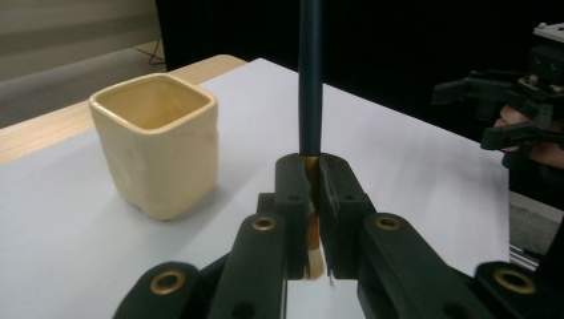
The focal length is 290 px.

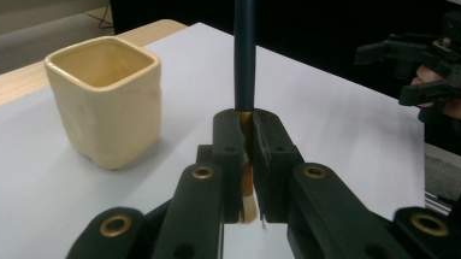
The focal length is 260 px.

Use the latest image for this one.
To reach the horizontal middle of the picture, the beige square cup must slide right.
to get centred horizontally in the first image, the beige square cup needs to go right.
